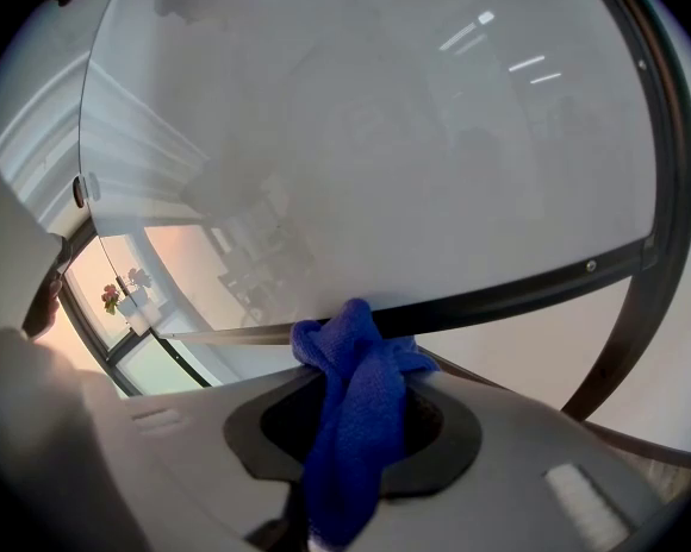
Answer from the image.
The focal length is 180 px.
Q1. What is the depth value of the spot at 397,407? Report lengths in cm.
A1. About 6.8 cm.

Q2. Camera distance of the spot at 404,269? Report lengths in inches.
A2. I'd estimate 3.5 in.

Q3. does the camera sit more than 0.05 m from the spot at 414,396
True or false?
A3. True.

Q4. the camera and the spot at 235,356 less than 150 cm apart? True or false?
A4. True.

